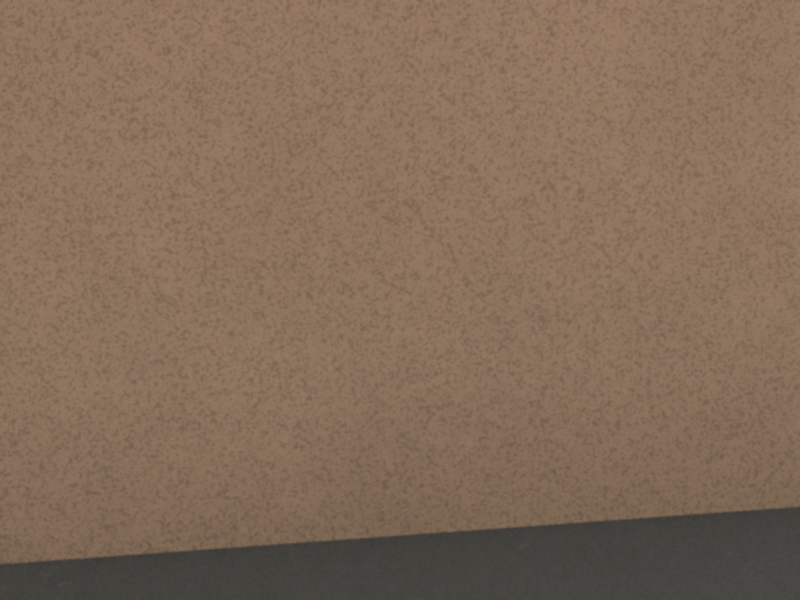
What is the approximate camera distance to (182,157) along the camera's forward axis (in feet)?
2.240

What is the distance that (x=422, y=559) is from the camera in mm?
706

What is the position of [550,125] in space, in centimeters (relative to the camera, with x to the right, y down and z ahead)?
(4.0, -4.7, 69.6)

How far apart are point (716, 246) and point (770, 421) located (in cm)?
5.4

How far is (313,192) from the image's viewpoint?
0.691 metres

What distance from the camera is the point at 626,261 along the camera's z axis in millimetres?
710

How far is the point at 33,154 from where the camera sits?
0.676 m

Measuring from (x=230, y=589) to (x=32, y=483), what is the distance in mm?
62

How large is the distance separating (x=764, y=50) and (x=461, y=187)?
0.293ft

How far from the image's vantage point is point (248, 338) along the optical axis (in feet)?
2.295

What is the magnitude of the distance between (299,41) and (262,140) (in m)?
0.028

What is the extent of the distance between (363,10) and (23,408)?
0.139 meters

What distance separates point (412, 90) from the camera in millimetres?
688

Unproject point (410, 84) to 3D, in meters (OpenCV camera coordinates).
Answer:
(0.003, -0.057, 0.687)

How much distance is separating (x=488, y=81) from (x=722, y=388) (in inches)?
4.38

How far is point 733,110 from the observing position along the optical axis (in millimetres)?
703

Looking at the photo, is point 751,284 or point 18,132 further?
point 751,284

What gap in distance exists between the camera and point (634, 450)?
0.726m

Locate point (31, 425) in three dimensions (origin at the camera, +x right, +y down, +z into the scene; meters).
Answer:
(-0.098, 0.033, 0.697)
